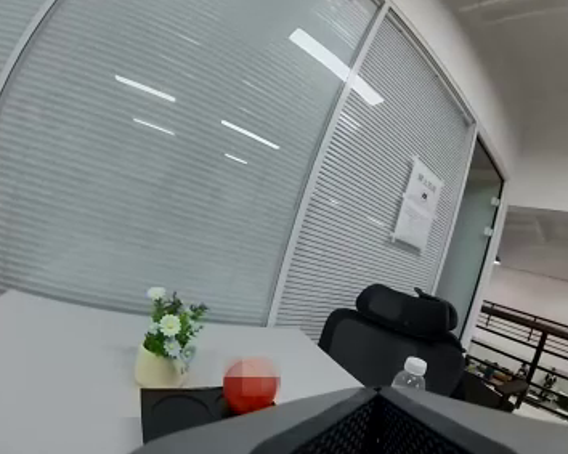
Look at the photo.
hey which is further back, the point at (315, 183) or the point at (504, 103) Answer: point at (504, 103)
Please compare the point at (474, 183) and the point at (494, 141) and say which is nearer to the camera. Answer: point at (494, 141)
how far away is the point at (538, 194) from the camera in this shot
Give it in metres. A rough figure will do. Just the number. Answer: 1.5
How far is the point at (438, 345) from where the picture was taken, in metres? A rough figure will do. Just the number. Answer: 0.6
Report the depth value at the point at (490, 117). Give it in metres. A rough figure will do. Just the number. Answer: 1.5
